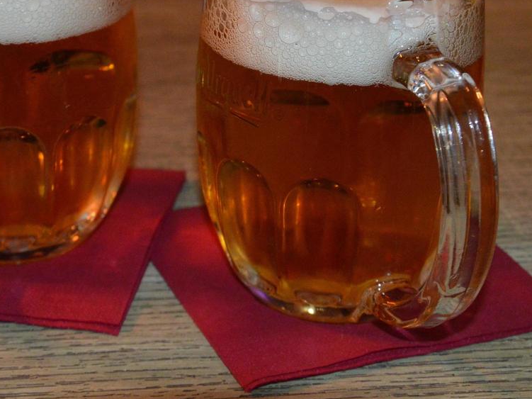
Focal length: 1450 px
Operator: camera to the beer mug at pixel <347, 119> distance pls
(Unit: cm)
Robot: Roughly 46 cm.
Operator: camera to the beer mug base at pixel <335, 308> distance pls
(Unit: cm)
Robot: Roughly 50 cm.
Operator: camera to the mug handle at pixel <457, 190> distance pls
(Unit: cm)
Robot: Roughly 43 cm.
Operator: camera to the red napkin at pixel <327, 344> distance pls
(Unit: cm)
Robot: Roughly 48 cm.
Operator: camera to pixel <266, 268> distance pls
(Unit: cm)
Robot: Roughly 50 cm.
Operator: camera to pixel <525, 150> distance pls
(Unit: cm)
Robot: Roughly 63 cm.
